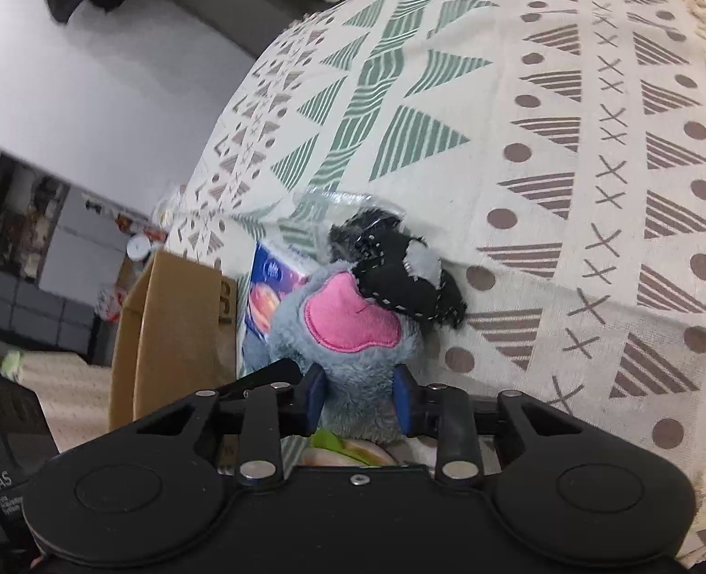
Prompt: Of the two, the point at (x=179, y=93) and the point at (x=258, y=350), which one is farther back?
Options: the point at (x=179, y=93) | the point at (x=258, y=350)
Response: the point at (x=179, y=93)

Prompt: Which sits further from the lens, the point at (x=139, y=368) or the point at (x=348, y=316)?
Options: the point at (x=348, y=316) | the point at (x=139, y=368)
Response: the point at (x=139, y=368)

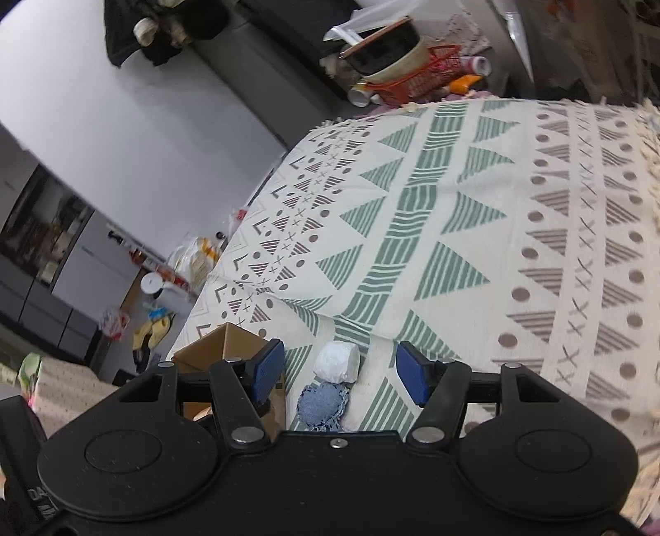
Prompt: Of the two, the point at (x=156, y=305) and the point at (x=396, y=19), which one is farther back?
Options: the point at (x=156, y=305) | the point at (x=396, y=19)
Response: the point at (x=156, y=305)

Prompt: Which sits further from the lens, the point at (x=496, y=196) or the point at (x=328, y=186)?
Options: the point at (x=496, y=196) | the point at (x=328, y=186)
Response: the point at (x=328, y=186)

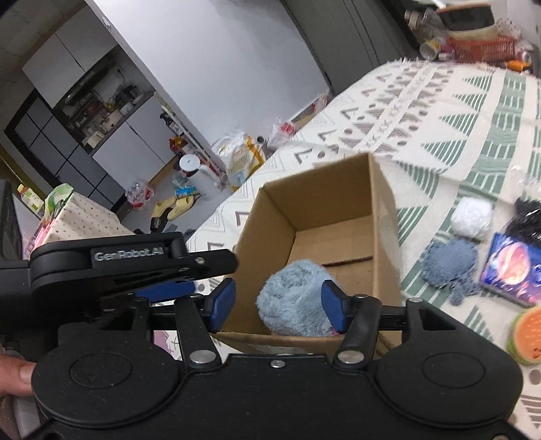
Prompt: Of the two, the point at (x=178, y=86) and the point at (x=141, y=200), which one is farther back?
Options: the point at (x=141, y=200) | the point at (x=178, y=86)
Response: the point at (x=141, y=200)

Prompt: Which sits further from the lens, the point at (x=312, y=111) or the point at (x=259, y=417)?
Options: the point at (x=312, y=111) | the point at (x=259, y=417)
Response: the point at (x=312, y=111)

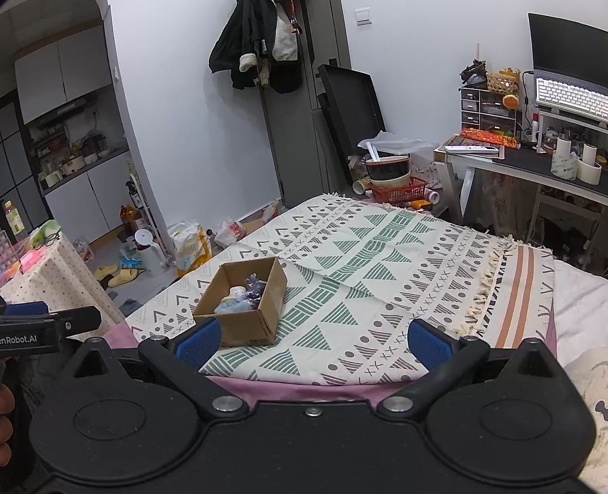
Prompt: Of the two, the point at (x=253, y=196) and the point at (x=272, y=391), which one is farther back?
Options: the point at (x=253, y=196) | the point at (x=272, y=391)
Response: the point at (x=253, y=196)

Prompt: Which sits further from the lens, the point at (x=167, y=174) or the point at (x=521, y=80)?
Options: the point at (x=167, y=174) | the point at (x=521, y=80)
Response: the point at (x=167, y=174)

